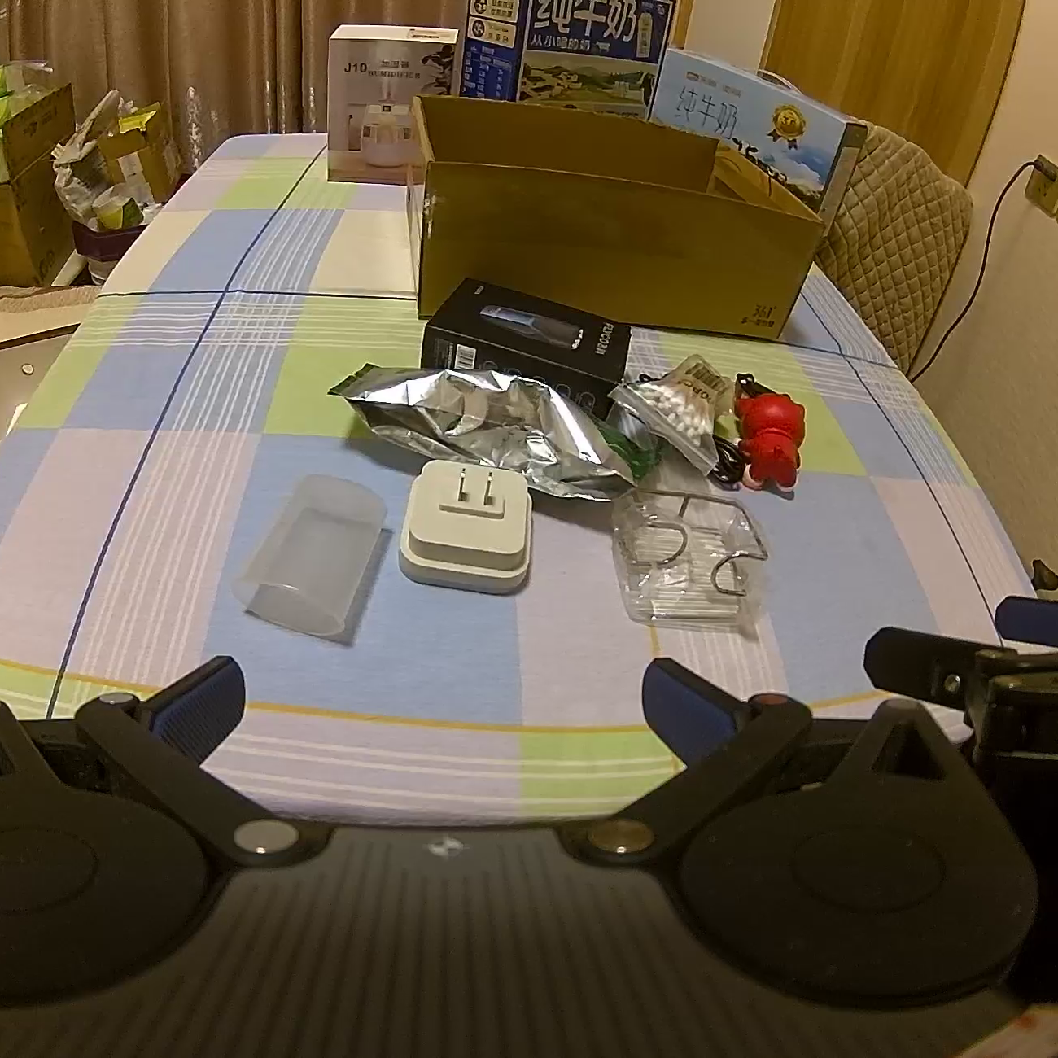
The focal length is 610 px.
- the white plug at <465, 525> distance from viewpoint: 29.0 cm
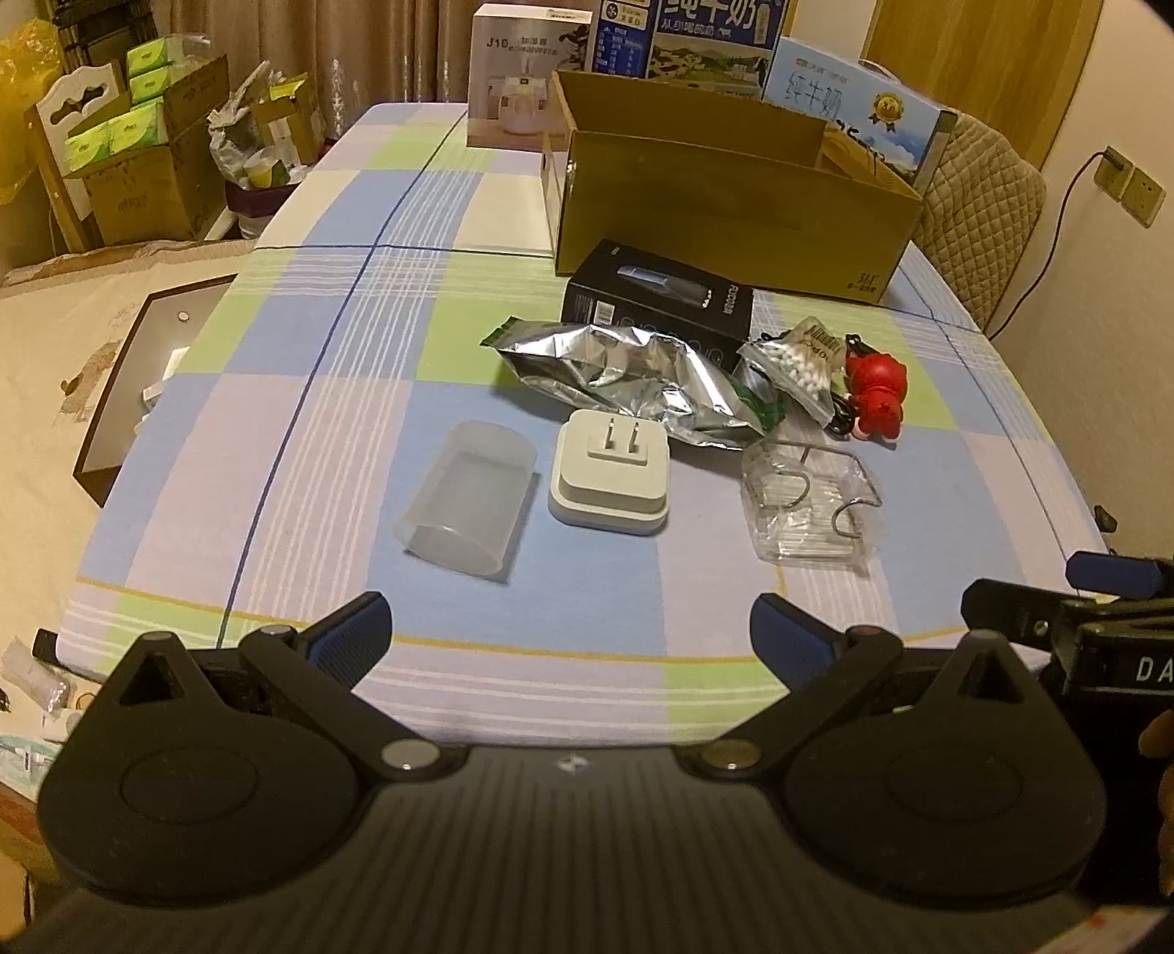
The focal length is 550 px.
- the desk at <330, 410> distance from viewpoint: 32.0 cm
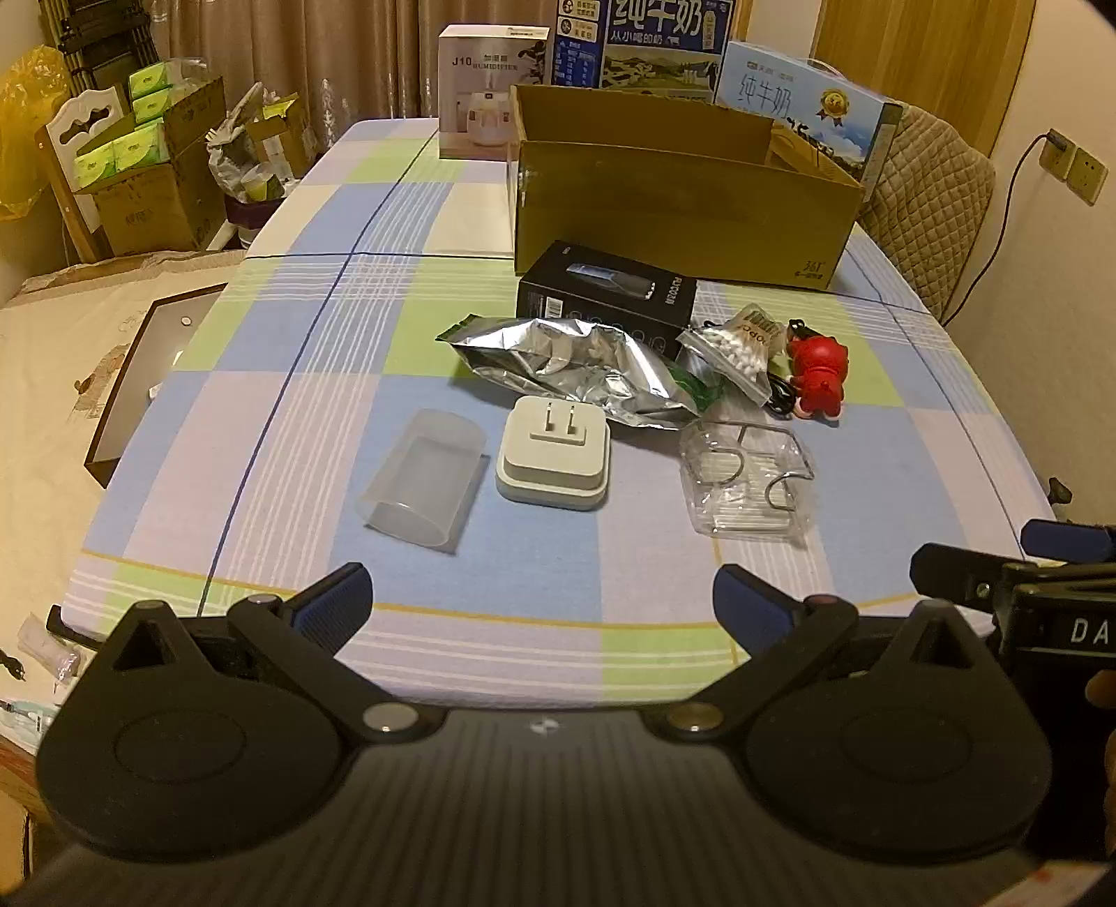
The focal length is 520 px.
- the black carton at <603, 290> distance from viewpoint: 37.1 cm
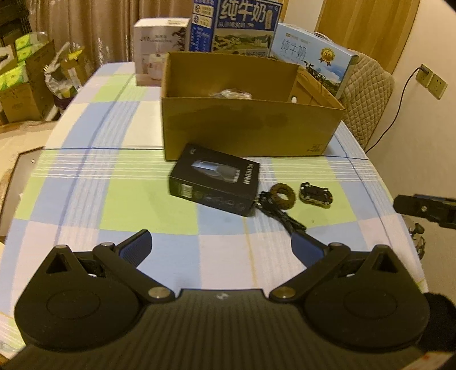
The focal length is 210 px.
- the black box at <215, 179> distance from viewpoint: 30.3 cm
